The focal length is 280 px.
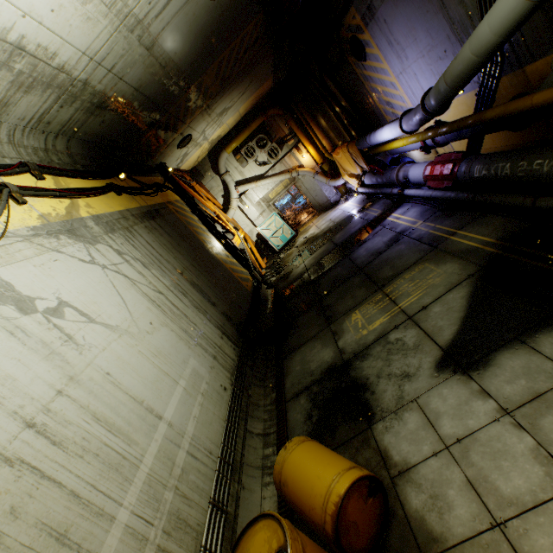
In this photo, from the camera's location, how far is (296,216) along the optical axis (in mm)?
21766

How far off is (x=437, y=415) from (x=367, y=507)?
4.59 ft

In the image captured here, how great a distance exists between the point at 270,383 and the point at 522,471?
477 cm

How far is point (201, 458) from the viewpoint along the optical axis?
4016 mm

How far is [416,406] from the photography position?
3.76 metres

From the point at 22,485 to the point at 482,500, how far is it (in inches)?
164

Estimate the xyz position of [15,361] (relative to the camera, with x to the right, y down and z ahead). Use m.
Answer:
(-2.78, 0.90, 2.94)

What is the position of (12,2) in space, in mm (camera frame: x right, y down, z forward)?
(-3285, -3415, 3441)

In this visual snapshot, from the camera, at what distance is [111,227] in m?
5.98

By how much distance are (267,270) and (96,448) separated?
12540mm

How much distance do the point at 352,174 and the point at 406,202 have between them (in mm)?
5901

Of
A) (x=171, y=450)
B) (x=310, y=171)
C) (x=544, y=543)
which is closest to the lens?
(x=544, y=543)

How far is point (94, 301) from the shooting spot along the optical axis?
4.32 m

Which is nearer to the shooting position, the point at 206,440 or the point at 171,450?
the point at 171,450

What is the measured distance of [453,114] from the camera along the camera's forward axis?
7516mm

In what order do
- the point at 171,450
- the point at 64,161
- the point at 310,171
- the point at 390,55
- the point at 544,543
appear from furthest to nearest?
the point at 310,171, the point at 390,55, the point at 64,161, the point at 171,450, the point at 544,543

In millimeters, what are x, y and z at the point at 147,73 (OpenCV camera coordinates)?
(-3004, -4732, 6430)

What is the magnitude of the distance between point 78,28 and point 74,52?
0.42 m

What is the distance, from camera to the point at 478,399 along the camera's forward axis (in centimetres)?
330

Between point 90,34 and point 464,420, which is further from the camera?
point 90,34

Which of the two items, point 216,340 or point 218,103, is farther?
point 218,103

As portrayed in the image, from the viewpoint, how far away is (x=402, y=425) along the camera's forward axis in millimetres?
3691

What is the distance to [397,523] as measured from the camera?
293cm
